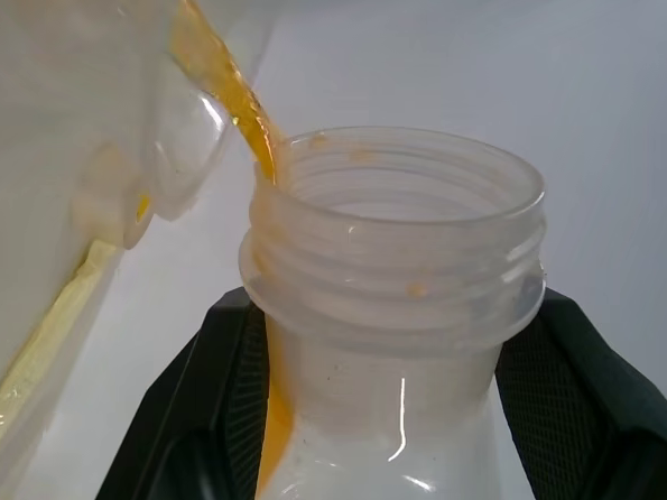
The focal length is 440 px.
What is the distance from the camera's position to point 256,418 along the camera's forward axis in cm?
7.1

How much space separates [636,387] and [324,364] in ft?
0.15

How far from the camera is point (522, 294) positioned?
7.7 cm

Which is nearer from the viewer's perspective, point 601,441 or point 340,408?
point 601,441

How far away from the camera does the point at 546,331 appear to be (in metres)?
0.07

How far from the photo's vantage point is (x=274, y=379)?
8.3 centimetres

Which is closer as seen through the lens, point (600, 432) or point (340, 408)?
point (600, 432)

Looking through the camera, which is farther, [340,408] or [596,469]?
[340,408]

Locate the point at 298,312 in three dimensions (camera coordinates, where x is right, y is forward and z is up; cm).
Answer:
(-0.6, 7.1, -1.0)

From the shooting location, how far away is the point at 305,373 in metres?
0.08

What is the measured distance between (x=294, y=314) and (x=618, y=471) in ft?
0.16

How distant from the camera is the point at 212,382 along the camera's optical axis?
62mm

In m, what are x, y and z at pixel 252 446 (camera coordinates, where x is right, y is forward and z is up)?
(-0.013, 0.069, -0.031)

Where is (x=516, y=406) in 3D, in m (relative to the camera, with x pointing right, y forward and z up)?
(0.032, 0.077, -0.027)

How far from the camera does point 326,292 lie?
7.1 centimetres

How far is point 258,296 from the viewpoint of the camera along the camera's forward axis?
0.244 ft

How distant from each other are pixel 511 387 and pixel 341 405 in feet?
0.10

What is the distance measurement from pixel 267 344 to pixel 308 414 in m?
0.02

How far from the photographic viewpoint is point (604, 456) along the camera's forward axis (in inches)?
2.33

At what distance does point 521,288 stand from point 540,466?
0.03 m
